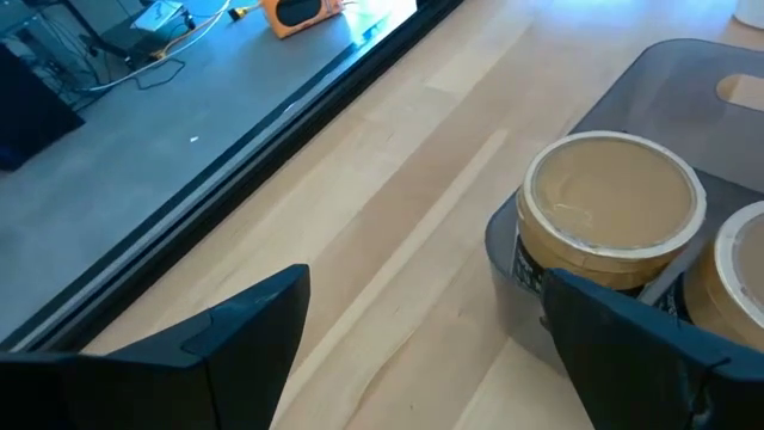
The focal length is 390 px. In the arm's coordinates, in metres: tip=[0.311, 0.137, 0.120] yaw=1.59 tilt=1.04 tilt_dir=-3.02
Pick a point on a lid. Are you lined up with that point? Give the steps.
Lid: pixel (616, 192)
Spot straight below the gripper: (449, 402)
Offset right in the image ≈ 0.070 m
Offset up in the image ≈ 0.038 m
Image right, in the arm's axes = (cos(yaw), sin(yaw)) = (cos(1.59), sin(1.59)) = (-0.019, 1.000)
Image up, in the arm's axes = (-sin(yaw), cos(yaw)) = (-1.000, -0.019)
Move = offset right × image right + offset up × image up = 0.070 × (-0.019, 1.000) + 0.038 × (-1.000, -0.019) = (-0.039, 0.069) m
New position = tip + move = (0.311, 0.137) + (-0.039, 0.069) = (0.272, 0.206) m
Length of the move = √((-0.039)² + 0.069²) = 0.079 m
Lined up (within 0.02 m)? 0.079 ≥ 0.02, so no
